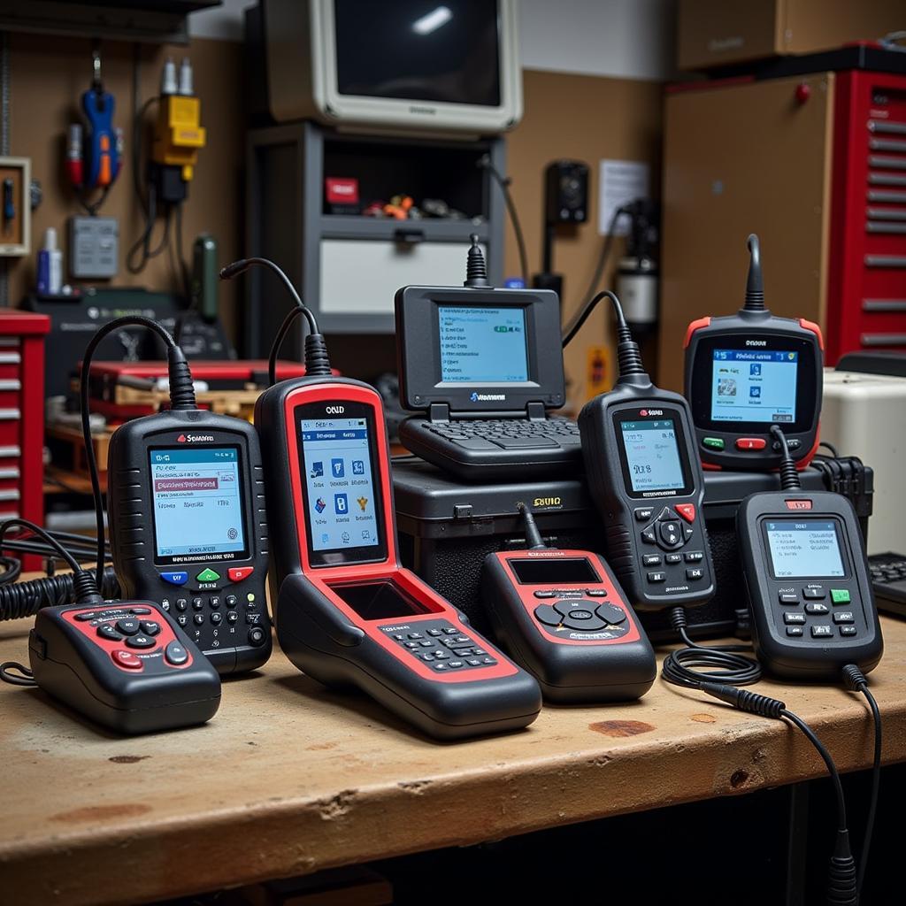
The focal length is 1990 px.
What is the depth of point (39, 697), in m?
1.678
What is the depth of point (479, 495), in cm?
181.0
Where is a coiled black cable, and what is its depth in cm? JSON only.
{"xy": [707, 661], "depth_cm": 182.6}
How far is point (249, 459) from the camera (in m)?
1.744
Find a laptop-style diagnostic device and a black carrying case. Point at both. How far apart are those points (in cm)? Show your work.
Laptop-style diagnostic device: at (485, 379), depth: about 195.2 cm
Black carrying case: at (572, 522), depth: about 186.2 cm
Gap across the image: about 15.9 cm
Depth gap = 195.2 - 186.2 = 9.0 cm
Distance = sqrt(gap across the image^2 + depth gap^2) = sqrt(15.9^2 + 9.0^2) = 18.3 cm
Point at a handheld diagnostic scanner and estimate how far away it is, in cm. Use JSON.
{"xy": [366, 571], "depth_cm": 175.1}
